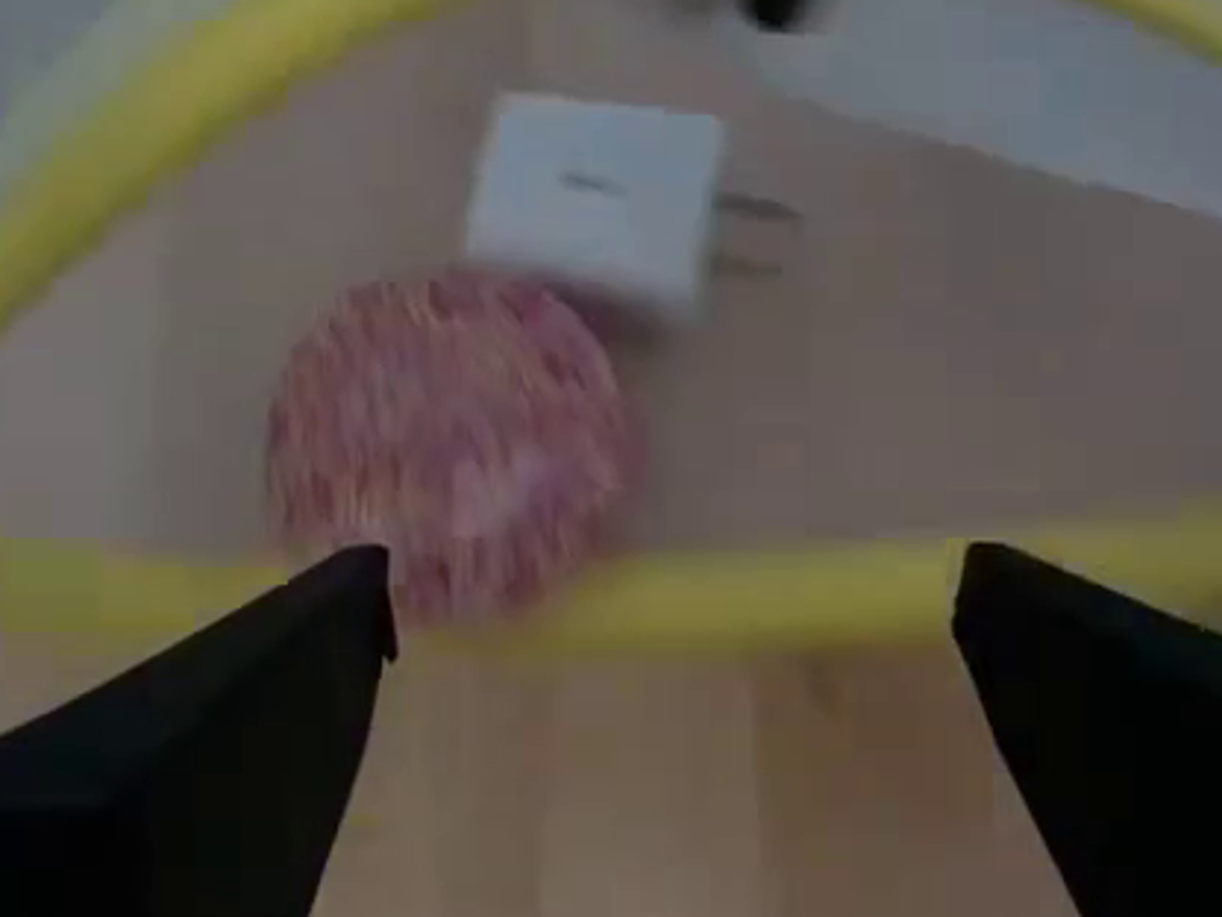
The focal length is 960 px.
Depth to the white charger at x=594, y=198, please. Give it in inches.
8 inches
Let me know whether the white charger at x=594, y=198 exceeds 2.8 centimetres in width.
yes
